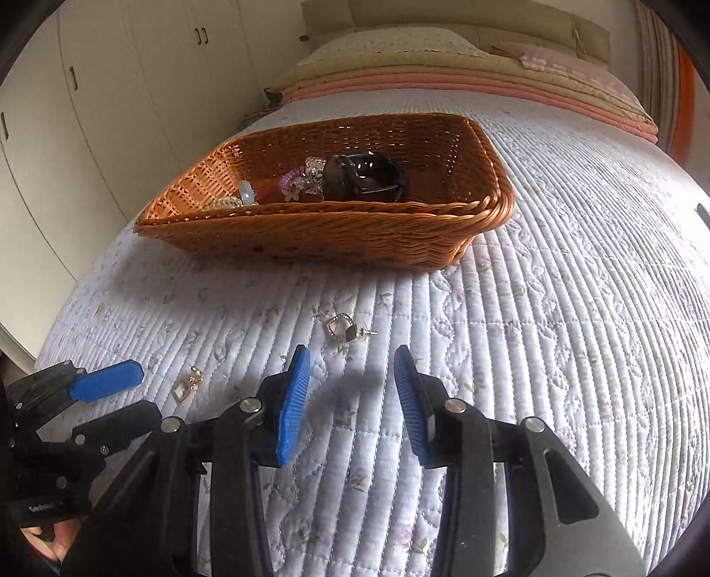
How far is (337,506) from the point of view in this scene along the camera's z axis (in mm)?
90

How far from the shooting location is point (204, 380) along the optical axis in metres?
0.141

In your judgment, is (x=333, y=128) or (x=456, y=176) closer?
(x=456, y=176)

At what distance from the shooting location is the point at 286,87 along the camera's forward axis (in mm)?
869

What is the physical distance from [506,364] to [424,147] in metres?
0.210

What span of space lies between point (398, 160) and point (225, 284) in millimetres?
196

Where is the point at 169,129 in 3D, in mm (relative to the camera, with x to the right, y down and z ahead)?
(-900, -776, 935)

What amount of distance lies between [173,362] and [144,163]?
1239mm

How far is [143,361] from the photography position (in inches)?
6.08

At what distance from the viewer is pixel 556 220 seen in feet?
0.623

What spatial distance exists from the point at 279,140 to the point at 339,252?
190 mm

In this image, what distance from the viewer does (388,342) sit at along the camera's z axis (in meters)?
0.142

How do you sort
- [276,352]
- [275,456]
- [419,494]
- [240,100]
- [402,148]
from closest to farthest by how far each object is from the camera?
[275,456] < [419,494] < [276,352] < [402,148] < [240,100]

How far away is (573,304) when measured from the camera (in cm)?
13.4

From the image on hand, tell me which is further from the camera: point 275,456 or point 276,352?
point 276,352

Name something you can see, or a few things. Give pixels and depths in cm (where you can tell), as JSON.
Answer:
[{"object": "dark stone", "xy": [351, 334], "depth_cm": 14.5}, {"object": "black watch", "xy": [364, 177]}, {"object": "brown woven wicker basket", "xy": [327, 239]}]

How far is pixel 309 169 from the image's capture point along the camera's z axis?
0.680ft

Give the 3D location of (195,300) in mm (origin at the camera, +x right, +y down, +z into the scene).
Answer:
(-125, 9, 189)
